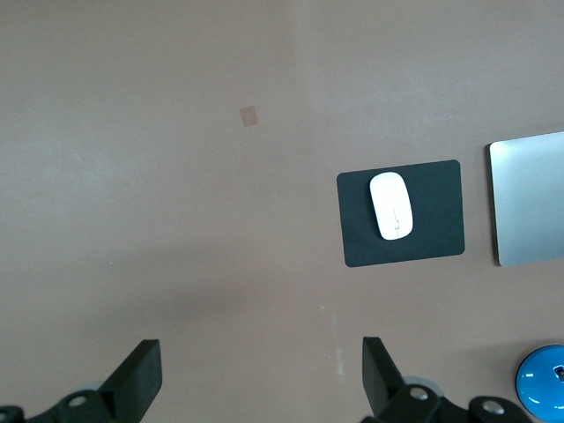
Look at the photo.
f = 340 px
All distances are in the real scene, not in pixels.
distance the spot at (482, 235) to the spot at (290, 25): 18.6 inches
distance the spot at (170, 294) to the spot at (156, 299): 1.1 inches
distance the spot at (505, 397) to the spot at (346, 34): 27.4 inches
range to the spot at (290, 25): 21.1 inches
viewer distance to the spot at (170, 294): 23.5 inches
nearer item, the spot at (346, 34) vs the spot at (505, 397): the spot at (346, 34)
